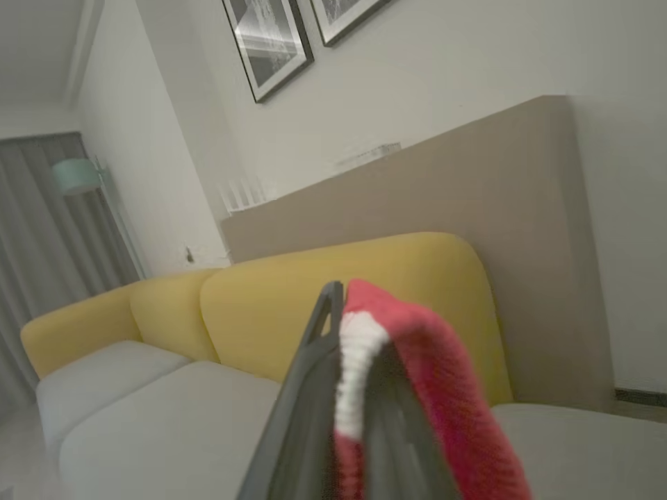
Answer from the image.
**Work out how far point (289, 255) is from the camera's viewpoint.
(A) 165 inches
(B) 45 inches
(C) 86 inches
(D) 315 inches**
(B)

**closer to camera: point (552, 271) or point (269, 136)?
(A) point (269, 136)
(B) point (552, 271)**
(B)

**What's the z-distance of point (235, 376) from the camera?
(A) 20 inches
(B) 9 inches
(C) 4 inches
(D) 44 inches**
(D)

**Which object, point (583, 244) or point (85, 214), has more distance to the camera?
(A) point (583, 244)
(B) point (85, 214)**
(B)

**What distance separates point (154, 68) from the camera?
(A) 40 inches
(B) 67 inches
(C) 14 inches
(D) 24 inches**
(B)

